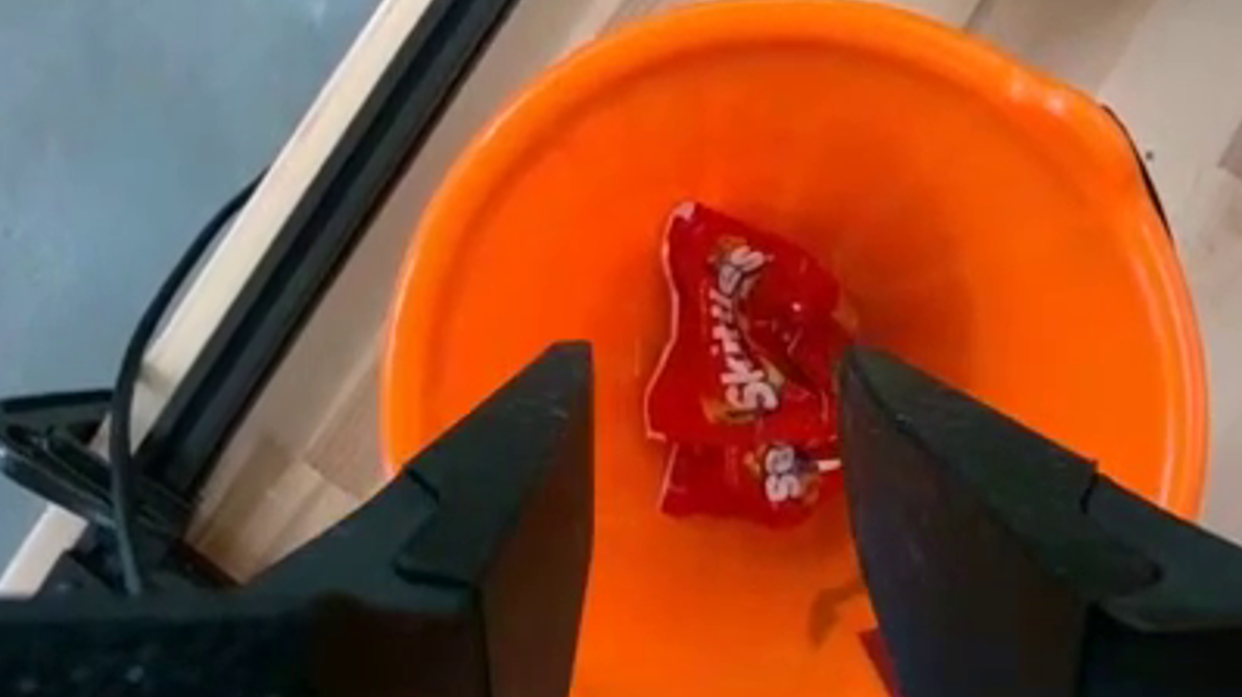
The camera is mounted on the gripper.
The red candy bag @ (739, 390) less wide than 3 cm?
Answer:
No.
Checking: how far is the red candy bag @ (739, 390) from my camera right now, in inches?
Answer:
11.8 in.
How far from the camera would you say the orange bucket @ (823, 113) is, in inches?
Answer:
9.7 in.
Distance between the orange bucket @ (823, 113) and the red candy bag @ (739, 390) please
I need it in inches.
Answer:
3.7 in.
